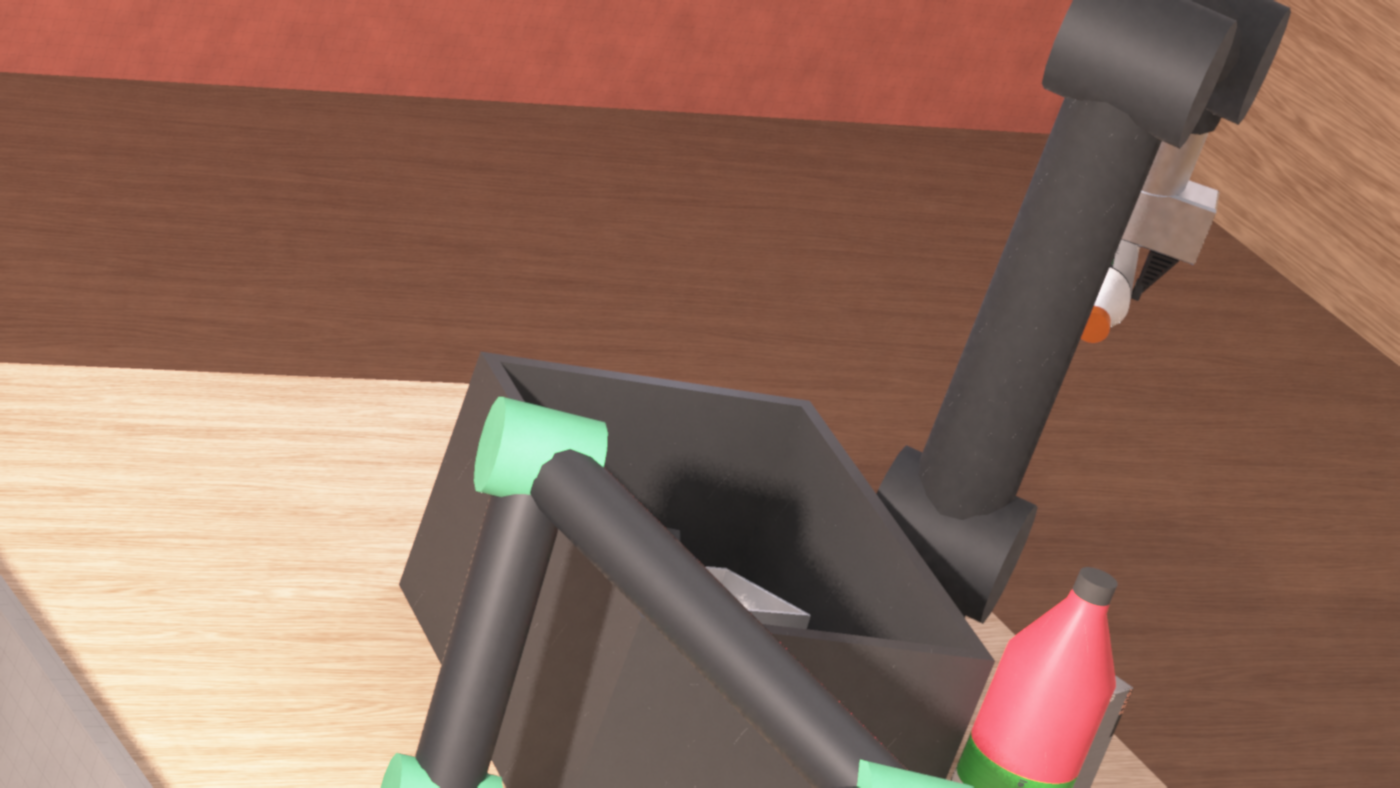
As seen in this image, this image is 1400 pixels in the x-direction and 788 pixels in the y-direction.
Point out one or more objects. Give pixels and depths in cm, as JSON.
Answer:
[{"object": "bottle", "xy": [1046, 696], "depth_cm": 335.5}]

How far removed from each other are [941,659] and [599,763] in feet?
0.895

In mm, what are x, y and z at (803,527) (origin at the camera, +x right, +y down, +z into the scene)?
(85, 109, 3666)

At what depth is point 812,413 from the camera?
3.691 meters

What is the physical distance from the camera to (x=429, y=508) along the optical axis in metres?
3.629

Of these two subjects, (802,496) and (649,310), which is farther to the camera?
(649,310)

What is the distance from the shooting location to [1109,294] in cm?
389.8

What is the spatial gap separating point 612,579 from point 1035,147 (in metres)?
4.081

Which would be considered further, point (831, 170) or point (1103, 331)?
point (831, 170)

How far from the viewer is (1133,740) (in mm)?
5296

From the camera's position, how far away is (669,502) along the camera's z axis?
12.140ft

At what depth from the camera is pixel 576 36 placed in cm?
648.1

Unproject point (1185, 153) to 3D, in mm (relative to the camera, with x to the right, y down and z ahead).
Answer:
(415, -206, 3835)

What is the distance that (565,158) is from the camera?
6.350 meters

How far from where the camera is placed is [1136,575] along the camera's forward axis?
5.724 m

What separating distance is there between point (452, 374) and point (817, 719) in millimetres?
2659

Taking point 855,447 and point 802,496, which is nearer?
point 802,496

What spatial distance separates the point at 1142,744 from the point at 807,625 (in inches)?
68.03
